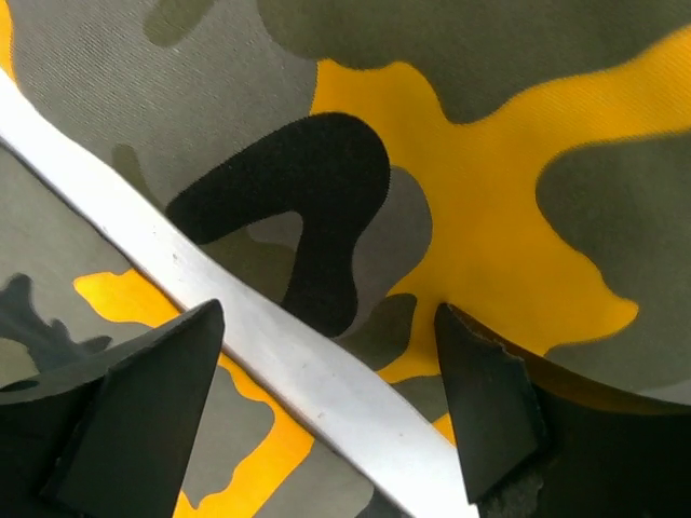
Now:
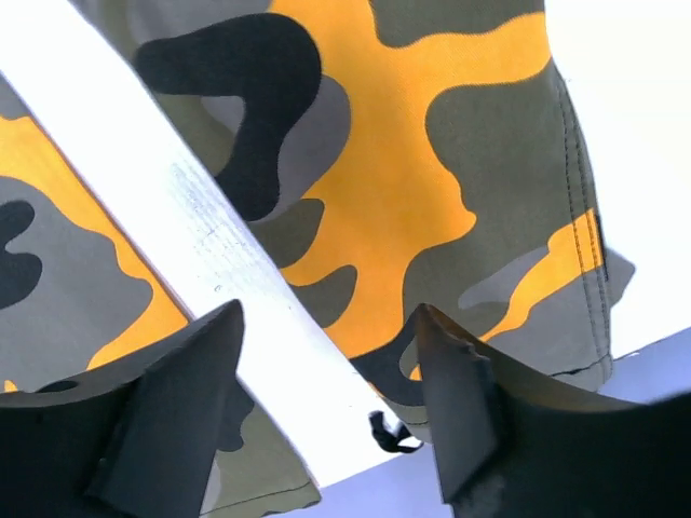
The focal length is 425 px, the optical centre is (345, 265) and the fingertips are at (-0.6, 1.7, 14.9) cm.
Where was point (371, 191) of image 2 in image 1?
[474, 283]
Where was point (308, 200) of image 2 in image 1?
[395, 296]
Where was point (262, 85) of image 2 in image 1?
[320, 195]
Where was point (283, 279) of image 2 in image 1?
[382, 380]
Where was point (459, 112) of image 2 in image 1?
[586, 180]
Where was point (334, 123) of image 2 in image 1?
[413, 218]
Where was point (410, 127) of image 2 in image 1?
[515, 208]
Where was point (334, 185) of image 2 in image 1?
[423, 282]
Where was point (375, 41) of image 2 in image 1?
[444, 122]
